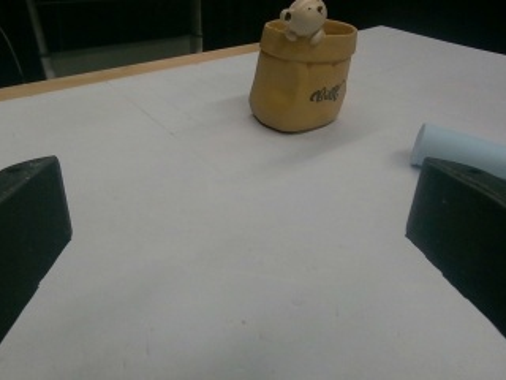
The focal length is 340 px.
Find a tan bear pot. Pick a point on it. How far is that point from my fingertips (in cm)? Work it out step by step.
Where the fingertips would meet: pixel (237, 175), depth ≈ 10.8 cm
Tan bear pot: pixel (299, 87), depth ≈ 26.7 cm
Forward = object depth - fingertip depth = 26.7 - 10.8 = 15.9 cm
Right of the fingertips ≈ 5.6 cm
Down from the fingertips ≈ -7.6 cm
Distance = √(forward² + right² + down²) = √(15.9² + 5.6² + (-7.6)²) = 18.5 cm
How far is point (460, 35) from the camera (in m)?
0.682
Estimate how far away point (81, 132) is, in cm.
28.7
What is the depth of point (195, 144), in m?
0.275
